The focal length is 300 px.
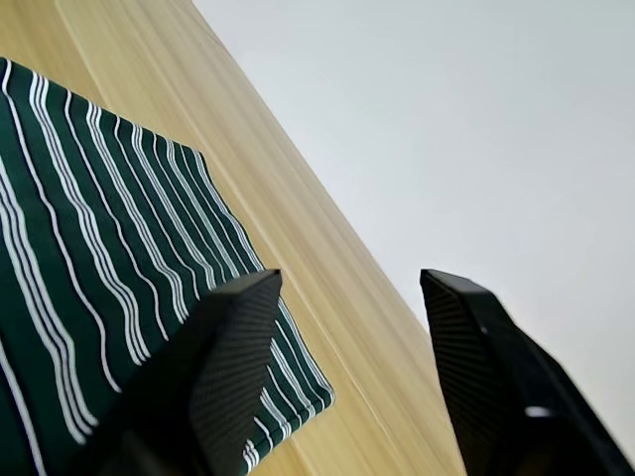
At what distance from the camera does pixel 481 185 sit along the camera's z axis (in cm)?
54.3

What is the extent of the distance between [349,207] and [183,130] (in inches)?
14.21

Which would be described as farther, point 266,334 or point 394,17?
point 394,17

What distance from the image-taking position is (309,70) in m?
0.63

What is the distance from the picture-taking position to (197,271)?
0.741 feet

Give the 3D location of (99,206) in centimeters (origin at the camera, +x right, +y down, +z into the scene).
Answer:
(-13.9, -3.1, 18.7)

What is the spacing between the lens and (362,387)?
327 millimetres

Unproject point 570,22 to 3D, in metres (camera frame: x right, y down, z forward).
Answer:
(0.403, -0.383, 0.480)

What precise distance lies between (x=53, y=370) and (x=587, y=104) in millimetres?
714

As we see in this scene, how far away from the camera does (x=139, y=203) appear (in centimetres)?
21.8

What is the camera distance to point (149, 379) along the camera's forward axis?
2.25 inches

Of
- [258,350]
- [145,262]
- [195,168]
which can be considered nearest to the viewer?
[258,350]

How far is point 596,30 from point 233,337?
0.72 metres

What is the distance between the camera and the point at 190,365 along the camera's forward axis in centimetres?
5.9

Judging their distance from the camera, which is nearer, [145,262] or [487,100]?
[145,262]

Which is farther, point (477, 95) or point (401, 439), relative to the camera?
point (477, 95)

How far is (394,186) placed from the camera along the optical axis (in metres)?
0.59

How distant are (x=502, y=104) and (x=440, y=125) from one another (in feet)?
0.34

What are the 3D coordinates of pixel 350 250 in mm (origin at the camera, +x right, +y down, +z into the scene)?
(52, -10, 570)

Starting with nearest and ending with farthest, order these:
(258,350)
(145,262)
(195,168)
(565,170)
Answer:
1. (258,350)
2. (145,262)
3. (195,168)
4. (565,170)

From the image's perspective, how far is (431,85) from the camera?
0.56m

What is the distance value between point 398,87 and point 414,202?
0.727 ft

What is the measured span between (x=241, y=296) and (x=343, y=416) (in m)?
0.24
